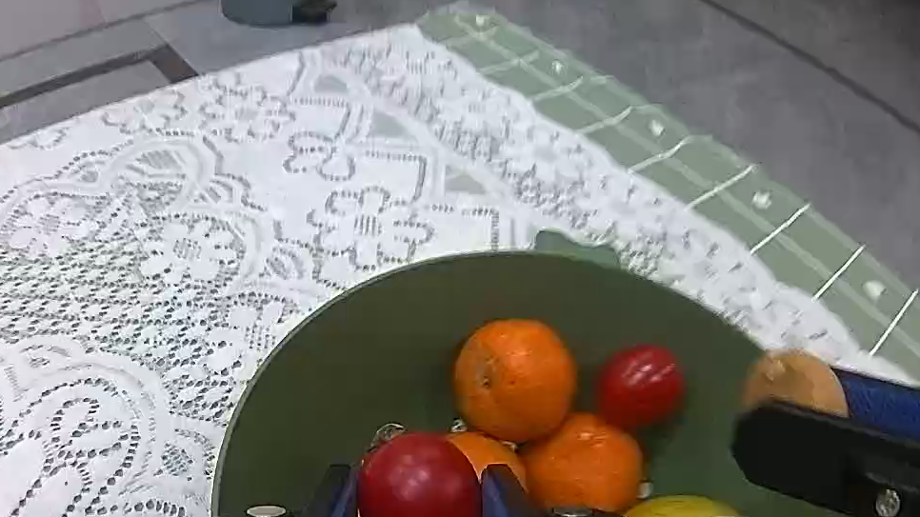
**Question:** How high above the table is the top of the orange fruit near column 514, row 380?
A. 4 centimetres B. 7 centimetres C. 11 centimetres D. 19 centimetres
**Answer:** B

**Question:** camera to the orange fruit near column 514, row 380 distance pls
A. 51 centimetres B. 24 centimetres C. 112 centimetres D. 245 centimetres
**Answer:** B

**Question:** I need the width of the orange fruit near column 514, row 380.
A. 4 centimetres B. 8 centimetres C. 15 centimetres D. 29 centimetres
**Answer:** A

